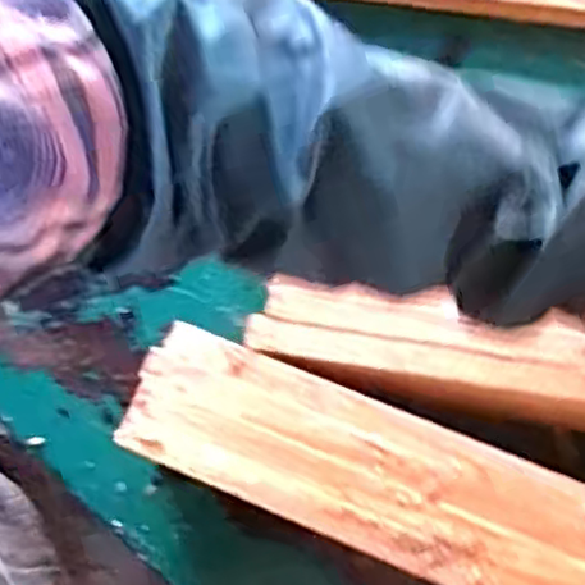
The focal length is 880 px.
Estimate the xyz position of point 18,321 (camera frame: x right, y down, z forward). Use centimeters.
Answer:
(-17.8, 2.2, 61.2)

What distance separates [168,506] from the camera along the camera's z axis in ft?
1.822

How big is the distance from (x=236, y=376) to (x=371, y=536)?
0.383 feet

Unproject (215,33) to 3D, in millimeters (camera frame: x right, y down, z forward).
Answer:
(-24, -84, 306)

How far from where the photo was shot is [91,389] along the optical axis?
23.01 inches

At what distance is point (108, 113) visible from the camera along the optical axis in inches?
11.54

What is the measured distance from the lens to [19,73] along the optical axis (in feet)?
0.906

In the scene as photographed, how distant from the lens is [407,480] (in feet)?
1.514

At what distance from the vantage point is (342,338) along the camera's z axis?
1.629 ft

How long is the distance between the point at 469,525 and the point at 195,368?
17.5cm

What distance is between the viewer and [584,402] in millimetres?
462

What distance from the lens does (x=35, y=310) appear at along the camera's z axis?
0.611m

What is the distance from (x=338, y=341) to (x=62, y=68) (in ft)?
0.820

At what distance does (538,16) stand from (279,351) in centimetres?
31.7

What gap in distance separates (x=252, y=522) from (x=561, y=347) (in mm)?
217

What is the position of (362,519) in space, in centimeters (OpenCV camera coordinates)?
(3.8, 12.1, 45.9)

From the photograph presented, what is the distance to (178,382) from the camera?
50.2cm

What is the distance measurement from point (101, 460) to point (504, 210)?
0.346 meters
